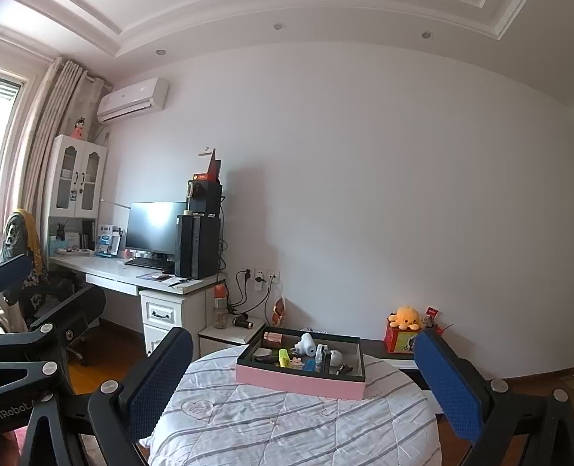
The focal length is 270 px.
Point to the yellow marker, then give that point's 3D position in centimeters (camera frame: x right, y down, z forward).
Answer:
[283,357], at (-1.0, 28.2, 55.7)

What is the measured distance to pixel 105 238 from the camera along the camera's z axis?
1.944 m

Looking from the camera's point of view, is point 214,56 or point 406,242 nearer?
point 406,242

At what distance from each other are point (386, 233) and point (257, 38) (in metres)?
1.780

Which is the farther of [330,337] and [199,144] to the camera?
[199,144]

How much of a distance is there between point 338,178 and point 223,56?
1.465 metres

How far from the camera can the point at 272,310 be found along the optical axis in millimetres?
1660

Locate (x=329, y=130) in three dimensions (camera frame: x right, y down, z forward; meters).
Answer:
(0.271, -0.684, 1.650)

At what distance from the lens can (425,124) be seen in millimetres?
1523

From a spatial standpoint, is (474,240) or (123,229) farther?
(123,229)

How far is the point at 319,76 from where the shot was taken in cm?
167.9

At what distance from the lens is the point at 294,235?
1.659 meters

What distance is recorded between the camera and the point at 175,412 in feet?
1.186

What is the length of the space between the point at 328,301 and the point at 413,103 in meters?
1.482

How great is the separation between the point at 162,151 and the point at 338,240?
60.31 inches

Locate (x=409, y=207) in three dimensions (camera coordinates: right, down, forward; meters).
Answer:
(0.762, -0.172, 1.529)

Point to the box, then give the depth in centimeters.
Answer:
[303,380], 47.9 centimeters

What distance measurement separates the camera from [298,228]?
5.437 ft

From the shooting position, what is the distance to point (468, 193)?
1449 mm
